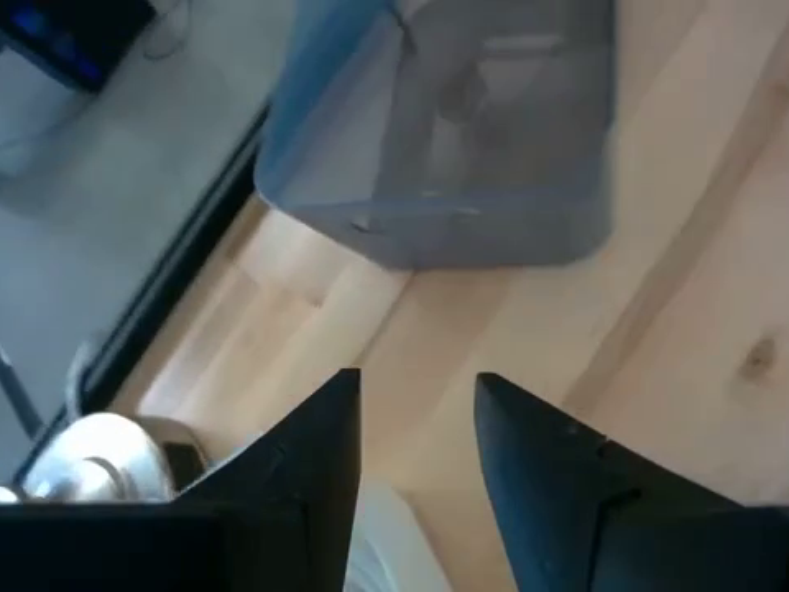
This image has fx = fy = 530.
- How big a vertical shift, in the end effector's frame, aims the gripper at the grey bin at (464,132)? Answer in a sentence.
- Nudge it 43 mm up.
- Compute the lateral displacement of the grey bin at (464,132) from the center of the fingertips. Tell me briefly.
- From here, 40 mm right.
- What's the distance from my viewpoint to the grey bin at (464,132)? Tell me briefly.
- Estimated at 284 mm.
